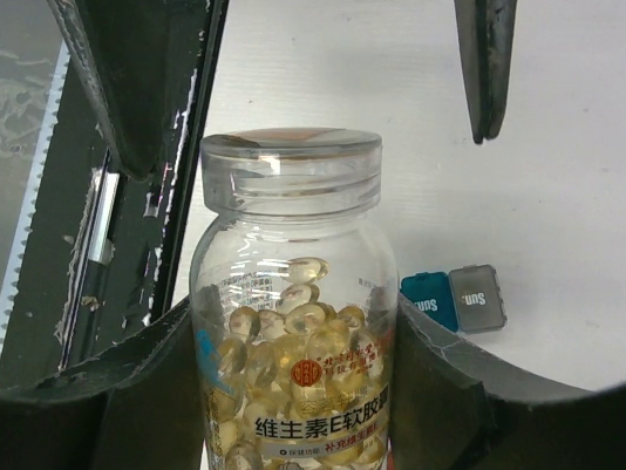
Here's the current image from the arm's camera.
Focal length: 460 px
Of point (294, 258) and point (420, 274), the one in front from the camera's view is point (294, 258).
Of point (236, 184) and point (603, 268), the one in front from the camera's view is point (236, 184).
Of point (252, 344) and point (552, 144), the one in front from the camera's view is point (252, 344).
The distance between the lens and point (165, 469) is 88 mm.
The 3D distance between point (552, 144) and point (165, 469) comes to 308 mm.
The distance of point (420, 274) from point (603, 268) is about 115 mm.
